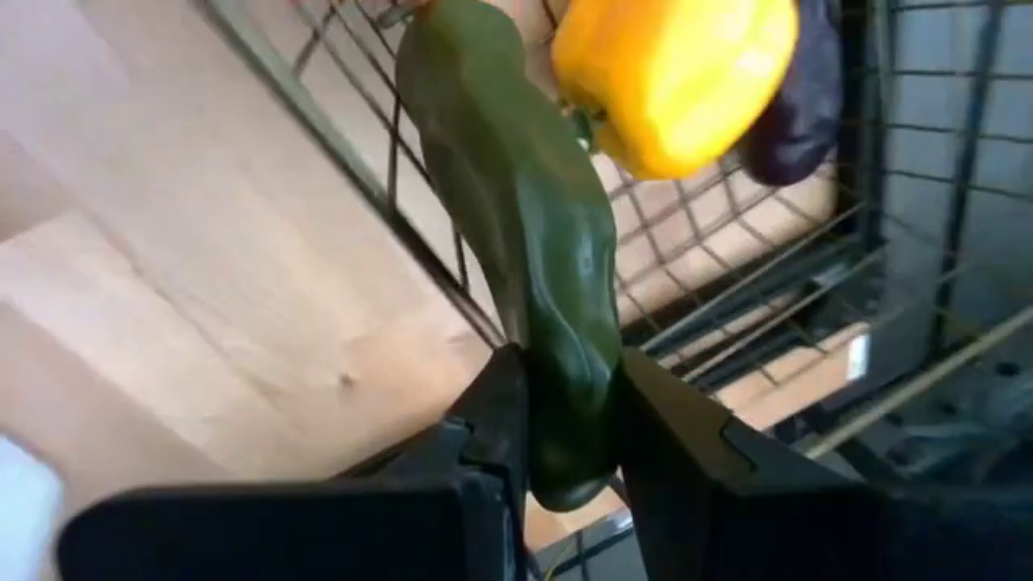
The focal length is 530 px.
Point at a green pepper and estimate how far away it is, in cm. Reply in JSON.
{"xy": [518, 186], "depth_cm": 10.1}
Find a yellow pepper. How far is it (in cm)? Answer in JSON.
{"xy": [669, 65], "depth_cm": 17.0}
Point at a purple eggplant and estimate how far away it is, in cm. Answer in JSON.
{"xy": [783, 147], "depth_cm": 23.7}
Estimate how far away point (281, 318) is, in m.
0.24
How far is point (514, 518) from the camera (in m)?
0.07
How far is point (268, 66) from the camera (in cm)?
19.4
